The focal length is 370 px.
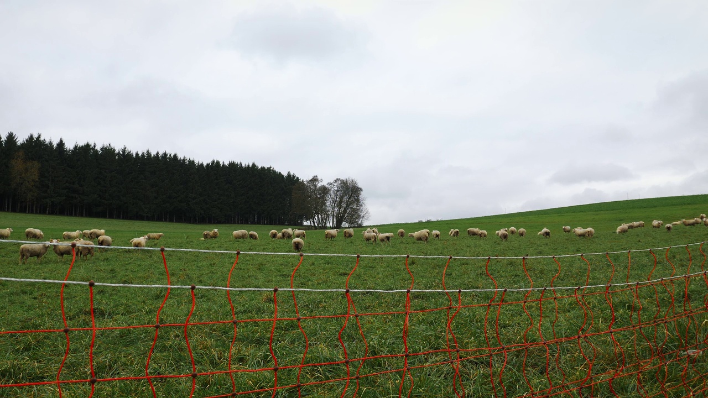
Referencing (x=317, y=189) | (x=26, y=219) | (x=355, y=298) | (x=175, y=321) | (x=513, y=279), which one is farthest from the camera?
(x=317, y=189)

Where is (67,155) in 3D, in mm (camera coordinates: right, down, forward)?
(-51986, -7886, 67062)

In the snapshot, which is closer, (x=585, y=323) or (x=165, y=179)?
(x=585, y=323)

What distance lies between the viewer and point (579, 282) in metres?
9.43

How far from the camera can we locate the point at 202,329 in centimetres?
594

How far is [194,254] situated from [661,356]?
1574cm

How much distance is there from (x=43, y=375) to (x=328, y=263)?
945cm

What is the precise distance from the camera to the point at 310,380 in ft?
13.9

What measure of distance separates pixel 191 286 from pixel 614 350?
5.12 meters

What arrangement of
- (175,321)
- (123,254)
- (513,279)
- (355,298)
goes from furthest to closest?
(123,254) > (513,279) > (355,298) > (175,321)

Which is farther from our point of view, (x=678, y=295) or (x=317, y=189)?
(x=317, y=189)

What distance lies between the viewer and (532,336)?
17.6 feet

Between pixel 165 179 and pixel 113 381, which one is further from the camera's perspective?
pixel 165 179

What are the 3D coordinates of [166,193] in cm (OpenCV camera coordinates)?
(-3747, -105, 7369)

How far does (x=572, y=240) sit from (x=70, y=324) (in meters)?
26.8

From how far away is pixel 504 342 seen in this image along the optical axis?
17.2 feet

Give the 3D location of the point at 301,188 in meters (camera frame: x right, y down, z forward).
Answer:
(-10.27, -2.01, 72.56)

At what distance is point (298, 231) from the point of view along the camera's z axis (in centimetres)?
2814

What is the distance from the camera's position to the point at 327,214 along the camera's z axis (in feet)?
231

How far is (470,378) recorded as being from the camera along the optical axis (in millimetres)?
4340

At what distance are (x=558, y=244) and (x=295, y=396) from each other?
22338mm

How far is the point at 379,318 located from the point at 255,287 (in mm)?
4467

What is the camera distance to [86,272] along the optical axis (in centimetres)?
1162
